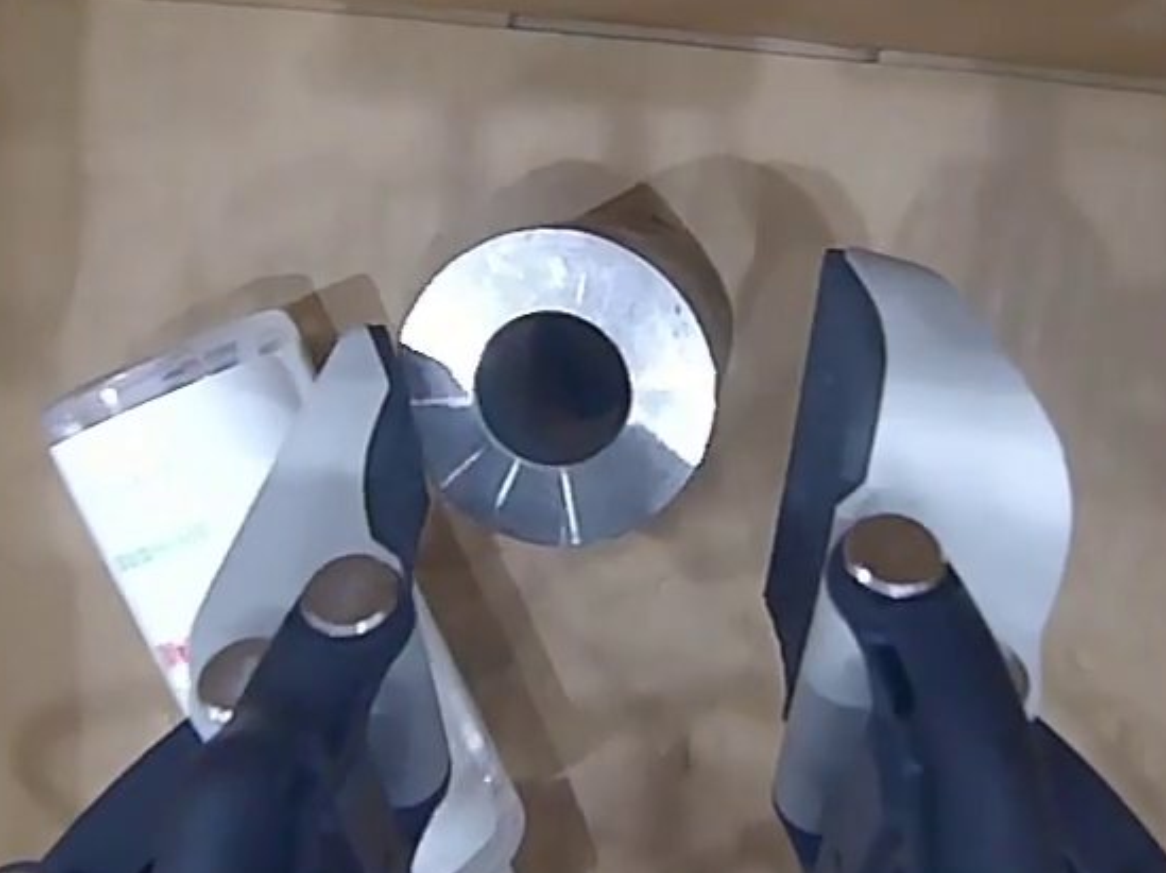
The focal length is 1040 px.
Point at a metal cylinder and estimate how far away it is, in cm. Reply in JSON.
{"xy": [559, 355], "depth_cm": 12.0}
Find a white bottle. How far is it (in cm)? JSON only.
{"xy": [162, 449], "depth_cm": 14.9}
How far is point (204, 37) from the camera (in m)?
0.178
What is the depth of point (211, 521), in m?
0.150
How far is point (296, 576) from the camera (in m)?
0.096
